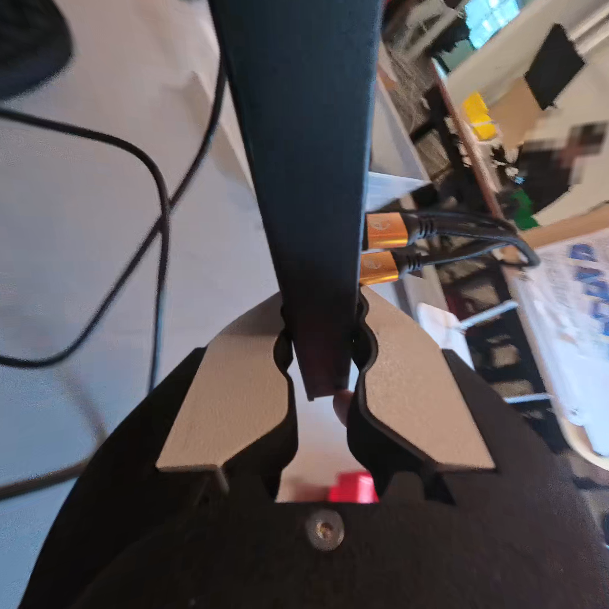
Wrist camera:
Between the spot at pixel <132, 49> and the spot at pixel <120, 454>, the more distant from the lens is the spot at pixel <132, 49>.
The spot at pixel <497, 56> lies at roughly 4023 millimeters from the camera.
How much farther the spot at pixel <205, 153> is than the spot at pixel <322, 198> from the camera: 255 millimeters.
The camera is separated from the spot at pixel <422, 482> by 61 millimeters.
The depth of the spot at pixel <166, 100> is 321 millimeters.
